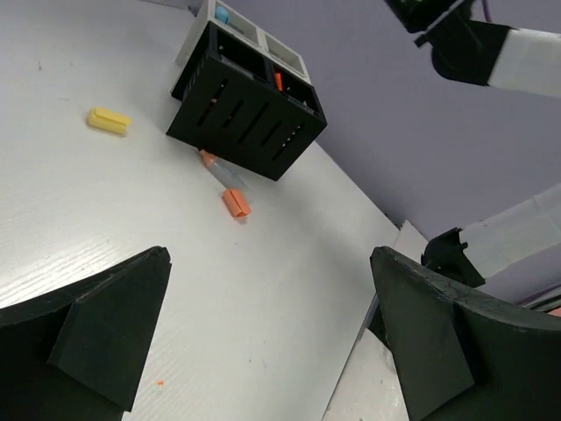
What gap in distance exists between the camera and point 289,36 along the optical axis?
770 millimetres

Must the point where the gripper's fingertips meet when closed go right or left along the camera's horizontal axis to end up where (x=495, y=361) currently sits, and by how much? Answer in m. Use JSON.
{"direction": "right", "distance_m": 0.046}

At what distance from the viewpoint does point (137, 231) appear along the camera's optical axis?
34.7 cm

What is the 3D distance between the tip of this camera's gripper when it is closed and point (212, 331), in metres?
0.21

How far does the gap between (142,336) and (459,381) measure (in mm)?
102

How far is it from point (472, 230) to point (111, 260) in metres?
0.43

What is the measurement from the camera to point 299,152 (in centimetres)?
52.3

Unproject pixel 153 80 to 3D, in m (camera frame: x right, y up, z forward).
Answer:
(-0.200, 0.210, 0.529)

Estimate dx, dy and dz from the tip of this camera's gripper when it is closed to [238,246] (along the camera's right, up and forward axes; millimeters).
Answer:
(-48, -21, 272)

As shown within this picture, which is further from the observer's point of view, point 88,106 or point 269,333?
point 88,106

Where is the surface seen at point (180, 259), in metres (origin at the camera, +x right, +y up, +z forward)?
(-0.108, -0.045, 0.358)

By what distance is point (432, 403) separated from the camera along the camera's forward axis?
0.09 m

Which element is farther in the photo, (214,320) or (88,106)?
(88,106)

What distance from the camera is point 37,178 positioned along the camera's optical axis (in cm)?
31.5

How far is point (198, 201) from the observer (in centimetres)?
42.8

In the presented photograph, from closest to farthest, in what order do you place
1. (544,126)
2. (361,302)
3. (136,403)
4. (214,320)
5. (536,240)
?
1. (136,403)
2. (214,320)
3. (536,240)
4. (361,302)
5. (544,126)

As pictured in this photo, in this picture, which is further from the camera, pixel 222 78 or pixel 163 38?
pixel 163 38

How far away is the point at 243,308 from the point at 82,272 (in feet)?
0.52

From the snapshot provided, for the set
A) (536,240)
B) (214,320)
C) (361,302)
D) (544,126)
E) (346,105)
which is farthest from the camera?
(346,105)

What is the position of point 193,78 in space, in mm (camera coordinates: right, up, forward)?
(-128, 196, 487)

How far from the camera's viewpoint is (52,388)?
0.08 meters

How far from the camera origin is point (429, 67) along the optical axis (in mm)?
669

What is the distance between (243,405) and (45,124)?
0.35m

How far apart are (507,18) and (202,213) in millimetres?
605

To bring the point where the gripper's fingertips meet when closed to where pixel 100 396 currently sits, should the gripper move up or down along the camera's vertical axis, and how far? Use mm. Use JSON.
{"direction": "down", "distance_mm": 34}

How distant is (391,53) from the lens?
69.1cm

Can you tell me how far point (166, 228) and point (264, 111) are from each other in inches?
8.07
